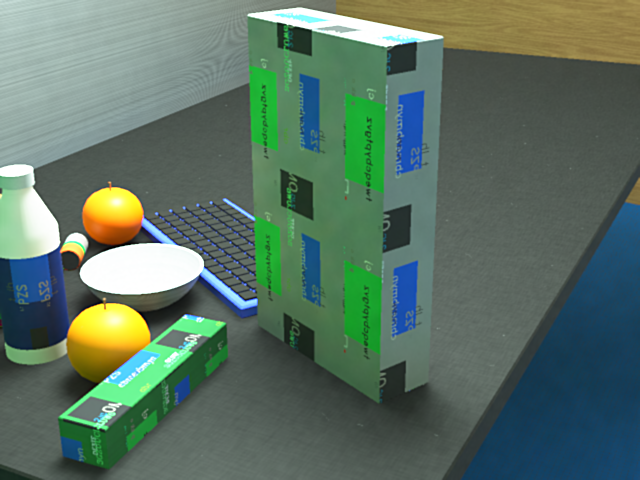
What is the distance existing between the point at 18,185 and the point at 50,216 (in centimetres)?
4.4

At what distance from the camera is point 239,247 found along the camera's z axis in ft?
3.58

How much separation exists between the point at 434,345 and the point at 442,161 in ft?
1.92

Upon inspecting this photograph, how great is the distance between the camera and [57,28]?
4.930 feet

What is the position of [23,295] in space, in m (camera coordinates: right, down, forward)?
(-0.268, 0.050, 0.850)

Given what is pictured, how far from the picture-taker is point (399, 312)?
0.79 metres

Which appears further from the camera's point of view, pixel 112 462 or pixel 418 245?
pixel 418 245

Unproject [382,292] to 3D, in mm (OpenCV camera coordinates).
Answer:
(51, 43, 771)

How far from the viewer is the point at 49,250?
2.790 ft

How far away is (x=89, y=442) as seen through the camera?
2.377ft

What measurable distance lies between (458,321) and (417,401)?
159 millimetres

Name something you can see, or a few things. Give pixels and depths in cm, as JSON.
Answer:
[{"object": "bottle", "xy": [30, 273], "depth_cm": 84.4}]

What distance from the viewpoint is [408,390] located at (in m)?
0.83

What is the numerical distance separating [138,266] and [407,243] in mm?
384

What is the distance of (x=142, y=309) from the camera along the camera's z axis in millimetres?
959

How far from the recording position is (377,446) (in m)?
0.75

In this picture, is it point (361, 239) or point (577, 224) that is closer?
point (361, 239)

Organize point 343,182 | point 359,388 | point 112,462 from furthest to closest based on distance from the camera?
point 359,388, point 343,182, point 112,462
